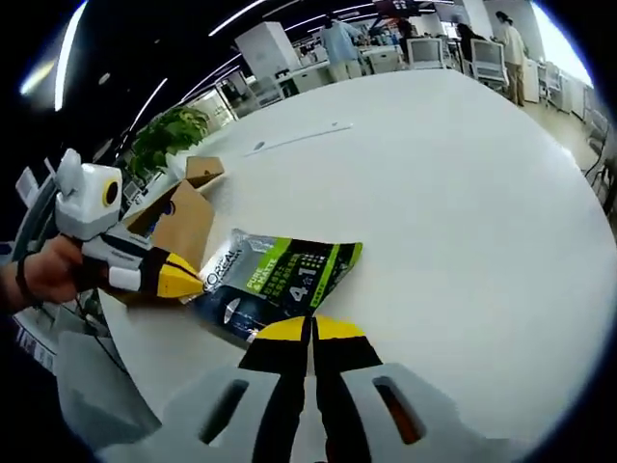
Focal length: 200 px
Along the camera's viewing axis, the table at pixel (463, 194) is 16.9 centimetres out.
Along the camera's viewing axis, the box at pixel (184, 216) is 26.7 centimetres out.
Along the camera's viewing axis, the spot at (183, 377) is 15.3 centimetres out.
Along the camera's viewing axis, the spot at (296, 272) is 17.1 centimetres out.
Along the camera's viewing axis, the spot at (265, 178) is 35.1 centimetres out.
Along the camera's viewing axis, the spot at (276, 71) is 395.7 centimetres out.
